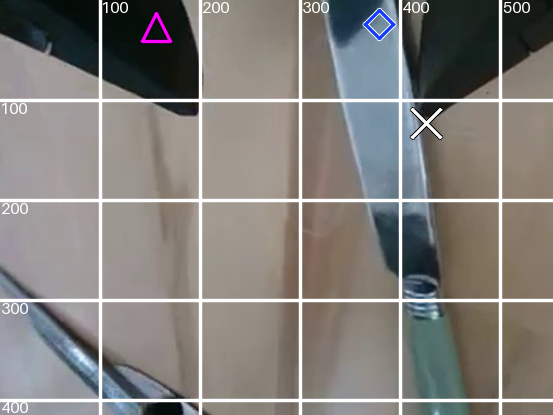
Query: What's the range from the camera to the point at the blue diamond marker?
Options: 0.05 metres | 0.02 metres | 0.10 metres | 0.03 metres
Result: 0.10 metres
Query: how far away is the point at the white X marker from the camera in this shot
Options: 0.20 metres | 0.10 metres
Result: 0.10 metres
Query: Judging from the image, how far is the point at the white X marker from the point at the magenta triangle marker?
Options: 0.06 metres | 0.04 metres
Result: 0.06 metres
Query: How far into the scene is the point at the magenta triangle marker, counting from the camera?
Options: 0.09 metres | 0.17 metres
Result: 0.09 metres
